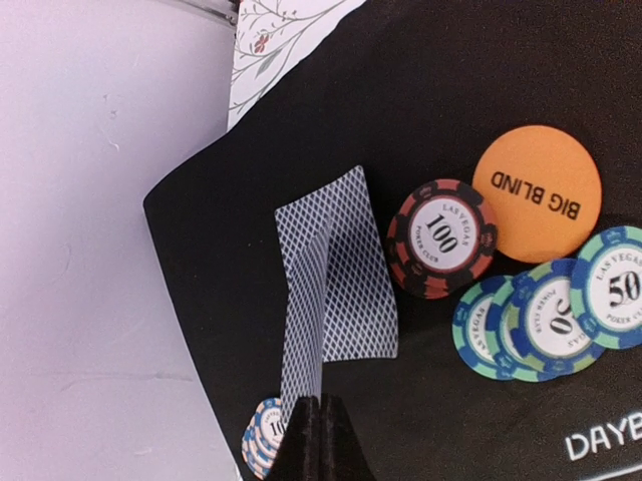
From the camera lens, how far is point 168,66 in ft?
0.850

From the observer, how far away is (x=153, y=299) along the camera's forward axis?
0.262m

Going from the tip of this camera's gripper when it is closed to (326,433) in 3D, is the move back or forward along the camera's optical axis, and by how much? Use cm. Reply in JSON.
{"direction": "back", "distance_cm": 2.3}

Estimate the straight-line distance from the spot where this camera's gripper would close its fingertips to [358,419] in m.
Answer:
0.076

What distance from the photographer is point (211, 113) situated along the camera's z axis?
295 mm

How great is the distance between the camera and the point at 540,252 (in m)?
0.101

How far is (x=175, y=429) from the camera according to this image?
0.879 feet

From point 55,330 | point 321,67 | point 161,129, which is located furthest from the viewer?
point 161,129

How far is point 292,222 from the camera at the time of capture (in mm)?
178

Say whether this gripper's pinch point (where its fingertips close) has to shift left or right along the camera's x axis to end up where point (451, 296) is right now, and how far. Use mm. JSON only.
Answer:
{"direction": "right", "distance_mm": 52}

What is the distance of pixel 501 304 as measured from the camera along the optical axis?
10.7 cm

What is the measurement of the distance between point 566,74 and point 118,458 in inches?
15.41

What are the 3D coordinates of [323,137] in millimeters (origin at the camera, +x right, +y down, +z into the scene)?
(3, -50, 167)

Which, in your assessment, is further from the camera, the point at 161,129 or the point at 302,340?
the point at 161,129

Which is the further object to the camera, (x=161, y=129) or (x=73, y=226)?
(x=161, y=129)

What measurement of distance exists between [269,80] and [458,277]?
17.0 centimetres

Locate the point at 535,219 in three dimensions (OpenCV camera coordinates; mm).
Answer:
(75, -6, 102)

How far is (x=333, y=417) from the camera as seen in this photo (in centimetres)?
7.7

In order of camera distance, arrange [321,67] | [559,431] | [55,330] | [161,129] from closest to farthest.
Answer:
[559,431] < [321,67] < [55,330] < [161,129]

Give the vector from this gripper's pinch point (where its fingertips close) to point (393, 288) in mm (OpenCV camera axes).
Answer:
(32, -30, 50)

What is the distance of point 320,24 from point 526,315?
18.4 cm

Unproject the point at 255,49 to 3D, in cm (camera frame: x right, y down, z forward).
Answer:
(-4.5, -13.5, 21.9)

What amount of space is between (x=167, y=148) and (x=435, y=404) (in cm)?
27.1

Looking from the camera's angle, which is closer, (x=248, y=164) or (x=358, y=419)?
(x=358, y=419)

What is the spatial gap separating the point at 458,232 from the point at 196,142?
0.814ft

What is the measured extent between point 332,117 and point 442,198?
7.4cm

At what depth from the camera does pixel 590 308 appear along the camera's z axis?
0.085m
